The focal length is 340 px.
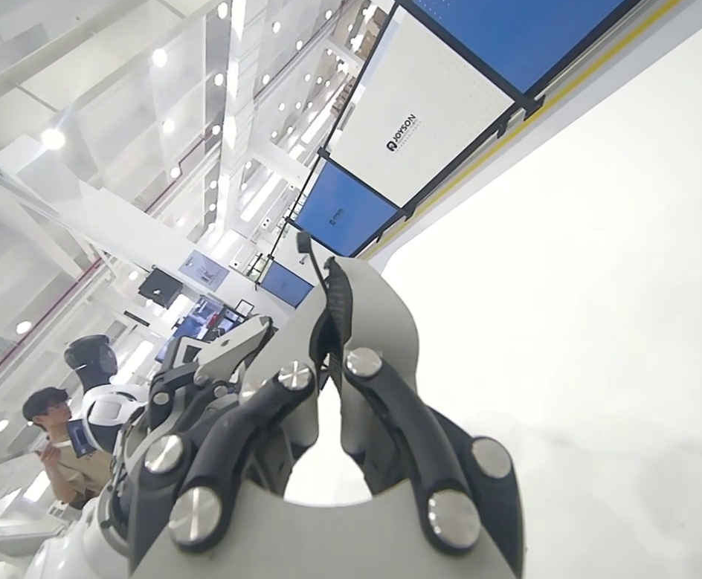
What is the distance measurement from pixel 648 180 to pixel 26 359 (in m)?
5.82

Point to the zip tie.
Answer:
(305, 244)

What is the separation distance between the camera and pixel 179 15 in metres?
3.13

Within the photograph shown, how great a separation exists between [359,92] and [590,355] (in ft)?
7.29

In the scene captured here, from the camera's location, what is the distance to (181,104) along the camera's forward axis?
4127 millimetres

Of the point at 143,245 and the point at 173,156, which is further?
the point at 173,156

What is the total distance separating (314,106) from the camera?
18.446 ft

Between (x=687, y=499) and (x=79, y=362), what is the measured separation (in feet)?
5.90

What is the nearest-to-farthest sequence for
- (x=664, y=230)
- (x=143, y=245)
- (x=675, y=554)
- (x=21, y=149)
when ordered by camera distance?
(x=675, y=554), (x=664, y=230), (x=21, y=149), (x=143, y=245)

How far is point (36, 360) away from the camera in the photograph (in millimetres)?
4462

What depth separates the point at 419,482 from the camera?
0.211 feet

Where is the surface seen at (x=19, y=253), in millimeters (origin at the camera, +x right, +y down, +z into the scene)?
(-3575, -396, 3550)

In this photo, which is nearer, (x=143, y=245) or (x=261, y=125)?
(x=143, y=245)

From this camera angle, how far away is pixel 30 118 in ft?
8.54

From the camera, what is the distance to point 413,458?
0.07m

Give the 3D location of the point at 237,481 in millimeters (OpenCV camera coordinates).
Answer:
(-23, 39, 68)

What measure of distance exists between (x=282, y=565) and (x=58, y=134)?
4029mm

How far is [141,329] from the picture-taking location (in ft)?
16.39
